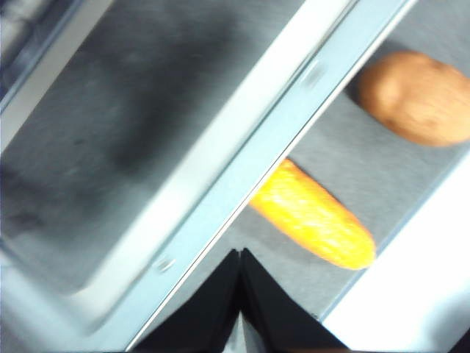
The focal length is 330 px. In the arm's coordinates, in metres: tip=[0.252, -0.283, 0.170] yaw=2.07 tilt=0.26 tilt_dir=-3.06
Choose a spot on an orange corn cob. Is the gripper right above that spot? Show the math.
Orange corn cob: at (294, 202)
Going straight down, the gripper lands at: (232, 221)
Offset right in the picture ≈ 0.049 m
Offset up in the picture ≈ -0.003 m
Picture right, in the arm's axes = (cos(yaw), sin(yaw)) = (cos(2.07), sin(2.07)) = (-0.479, 0.878)
Picture up, in the arm's axes = (-sin(yaw), cos(yaw)) = (-0.878, -0.479)
Move = offset right × picture right + offset up × picture up = 0.049 × (-0.479, 0.878) + (-0.003) × (-0.878, -0.479) = (-0.021, 0.044) m
New position = tip + move = (0.252, -0.283) + (-0.021, 0.044) = (0.231, -0.239) m
Length of the move = √((-0.021)² + 0.044²) = 0.049 m
Lined up (within 0.02 m)? 0.049 ≥ 0.02, so no
